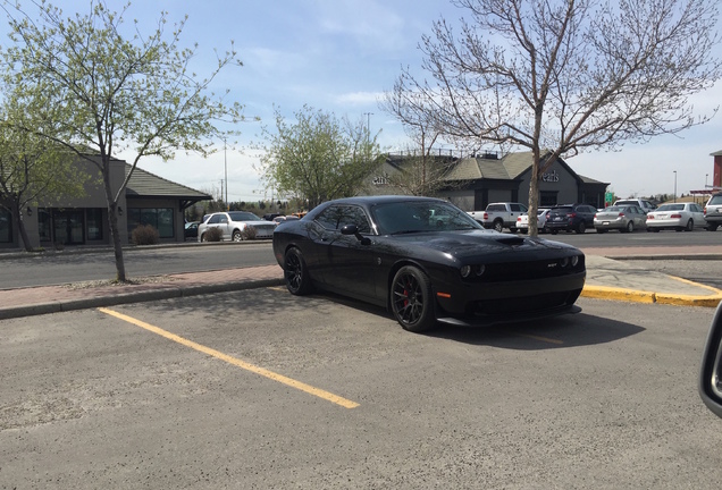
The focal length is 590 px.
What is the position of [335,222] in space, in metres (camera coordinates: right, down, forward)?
(-0.35, -0.30, 8.05)

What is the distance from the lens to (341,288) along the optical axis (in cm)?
764

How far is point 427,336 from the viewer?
6180 mm

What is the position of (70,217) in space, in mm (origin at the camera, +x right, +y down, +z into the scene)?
(-15526, -1489, 31547)

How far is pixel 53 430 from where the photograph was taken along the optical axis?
12.7ft

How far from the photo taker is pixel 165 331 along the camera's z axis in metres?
6.65

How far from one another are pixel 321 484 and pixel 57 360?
145 inches

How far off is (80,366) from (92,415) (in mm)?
1384

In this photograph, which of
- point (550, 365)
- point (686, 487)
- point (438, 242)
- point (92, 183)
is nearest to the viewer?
point (686, 487)

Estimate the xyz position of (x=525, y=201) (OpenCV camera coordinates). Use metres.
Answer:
(13.88, -3.70, 49.88)

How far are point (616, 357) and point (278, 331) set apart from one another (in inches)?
136

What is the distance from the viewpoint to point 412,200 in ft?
25.5

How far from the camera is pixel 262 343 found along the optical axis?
6.07 metres

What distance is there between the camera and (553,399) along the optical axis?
13.9 ft

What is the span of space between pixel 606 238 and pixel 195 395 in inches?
898

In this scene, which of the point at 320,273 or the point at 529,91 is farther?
the point at 529,91

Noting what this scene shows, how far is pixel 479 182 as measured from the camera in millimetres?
46344

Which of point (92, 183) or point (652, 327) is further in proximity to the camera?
point (92, 183)

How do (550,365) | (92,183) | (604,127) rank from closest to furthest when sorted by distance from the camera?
1. (550,365)
2. (604,127)
3. (92,183)

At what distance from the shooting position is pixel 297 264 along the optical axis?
28.8 feet

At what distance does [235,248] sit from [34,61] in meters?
11.2

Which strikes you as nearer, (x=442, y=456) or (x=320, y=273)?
(x=442, y=456)

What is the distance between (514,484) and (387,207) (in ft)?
15.9
